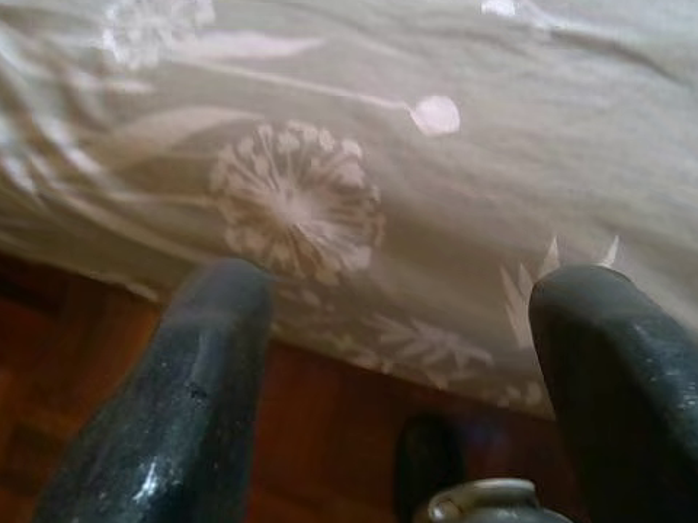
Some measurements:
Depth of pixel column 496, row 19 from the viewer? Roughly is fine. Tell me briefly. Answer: The depth is 27 centimetres.
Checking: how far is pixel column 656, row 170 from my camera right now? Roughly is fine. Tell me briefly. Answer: Pixel column 656, row 170 sits about 25 centimetres away.
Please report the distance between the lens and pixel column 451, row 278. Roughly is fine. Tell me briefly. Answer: I'd estimate 28 centimetres.
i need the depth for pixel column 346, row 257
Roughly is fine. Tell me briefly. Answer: I'd estimate 29 centimetres.
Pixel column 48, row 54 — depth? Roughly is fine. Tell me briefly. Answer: I'd say 29 centimetres.
